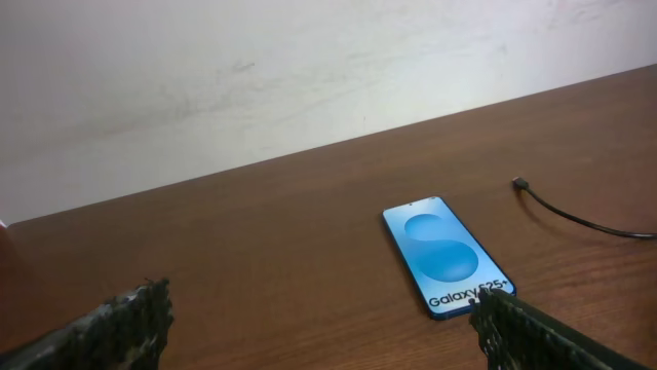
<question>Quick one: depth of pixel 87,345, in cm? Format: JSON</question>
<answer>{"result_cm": 6.7}</answer>
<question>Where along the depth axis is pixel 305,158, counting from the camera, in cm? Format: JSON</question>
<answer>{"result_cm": 59.7}</answer>
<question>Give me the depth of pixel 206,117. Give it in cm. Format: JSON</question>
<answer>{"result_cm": 57.9}</answer>
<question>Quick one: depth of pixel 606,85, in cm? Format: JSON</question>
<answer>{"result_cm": 59.7}</answer>
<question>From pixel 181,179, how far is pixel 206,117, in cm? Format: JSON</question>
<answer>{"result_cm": 13.4}</answer>
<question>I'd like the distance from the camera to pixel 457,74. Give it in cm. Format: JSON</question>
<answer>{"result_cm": 60.1}</answer>
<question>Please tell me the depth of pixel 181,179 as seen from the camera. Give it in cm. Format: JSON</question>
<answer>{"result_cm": 62.7}</answer>
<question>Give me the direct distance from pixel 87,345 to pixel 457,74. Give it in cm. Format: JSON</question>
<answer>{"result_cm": 64.8}</answer>
